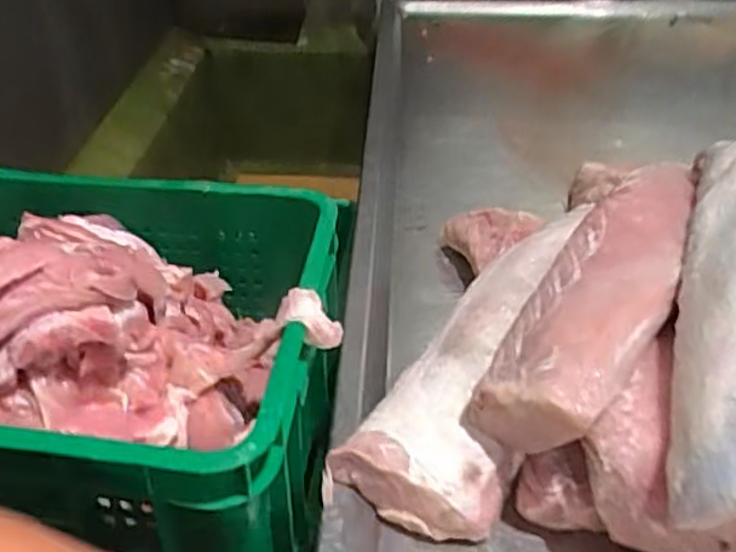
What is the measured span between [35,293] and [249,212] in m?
0.294

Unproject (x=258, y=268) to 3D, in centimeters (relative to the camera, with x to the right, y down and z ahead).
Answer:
(-12.4, -0.9, 84.1)

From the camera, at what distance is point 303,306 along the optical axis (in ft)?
1.982

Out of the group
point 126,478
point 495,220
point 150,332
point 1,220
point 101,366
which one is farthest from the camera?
point 495,220

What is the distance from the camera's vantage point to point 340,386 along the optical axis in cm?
75.7

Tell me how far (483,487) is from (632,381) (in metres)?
0.150

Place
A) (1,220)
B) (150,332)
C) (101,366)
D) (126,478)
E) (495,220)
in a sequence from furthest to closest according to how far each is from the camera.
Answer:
(495,220)
(1,220)
(150,332)
(101,366)
(126,478)

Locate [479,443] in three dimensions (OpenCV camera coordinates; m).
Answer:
(0.096, 0.145, 0.660)

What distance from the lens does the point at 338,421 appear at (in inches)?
29.28

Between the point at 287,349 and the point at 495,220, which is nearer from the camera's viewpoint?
the point at 287,349

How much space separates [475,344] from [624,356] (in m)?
0.145

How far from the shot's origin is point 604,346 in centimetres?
61.4

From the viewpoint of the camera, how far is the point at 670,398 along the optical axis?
1.939ft

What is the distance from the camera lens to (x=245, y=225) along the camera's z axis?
808 millimetres

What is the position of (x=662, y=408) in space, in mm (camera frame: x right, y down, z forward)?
(224, 101, 593)

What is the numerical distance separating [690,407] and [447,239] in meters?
0.540

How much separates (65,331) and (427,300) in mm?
508

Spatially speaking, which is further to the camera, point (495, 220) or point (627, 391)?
point (495, 220)

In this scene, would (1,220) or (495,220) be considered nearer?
(1,220)

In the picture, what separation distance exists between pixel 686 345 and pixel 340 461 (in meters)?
0.295

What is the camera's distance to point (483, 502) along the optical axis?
63.5 cm

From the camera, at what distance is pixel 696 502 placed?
0.515 meters

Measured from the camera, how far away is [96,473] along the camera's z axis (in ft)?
1.645
